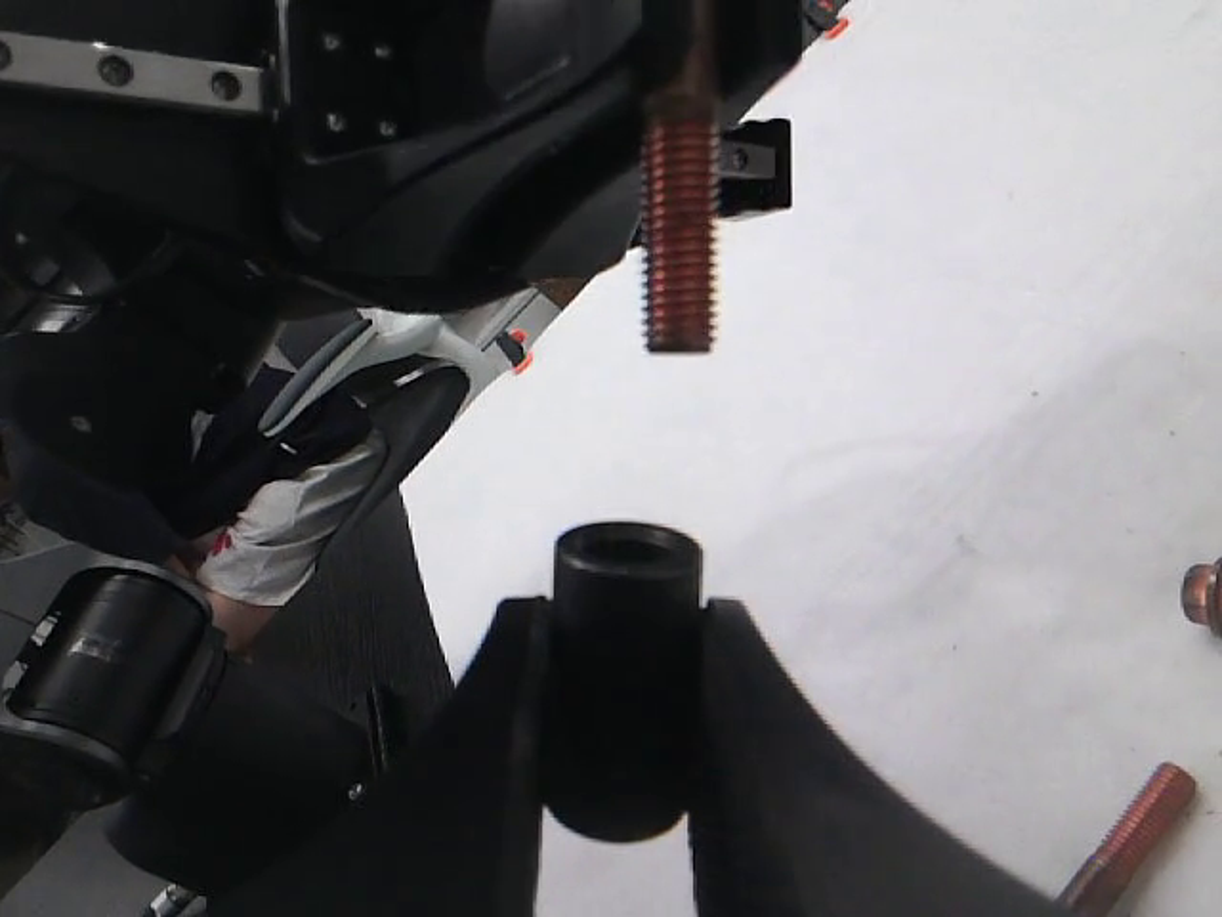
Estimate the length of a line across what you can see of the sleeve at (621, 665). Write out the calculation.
Physical size ~ 3.9 cm
Edges: (617, 841), (626, 523)
Size in the image = sqrt((626 - 617)**2 + (841 - 523)**2) = 318 px
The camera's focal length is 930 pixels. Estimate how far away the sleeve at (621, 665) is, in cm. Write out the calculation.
Depth = focal length * physical size / size in the image = 930 * 3.9 / 318 = 11.4 cm
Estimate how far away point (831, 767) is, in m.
0.084
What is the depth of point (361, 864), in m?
0.068
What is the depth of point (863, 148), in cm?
53.4
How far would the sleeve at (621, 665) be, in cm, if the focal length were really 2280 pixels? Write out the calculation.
Depth = focal length * physical size / size in the image = 2280 * 3.9 / 318 = 28.0 cm
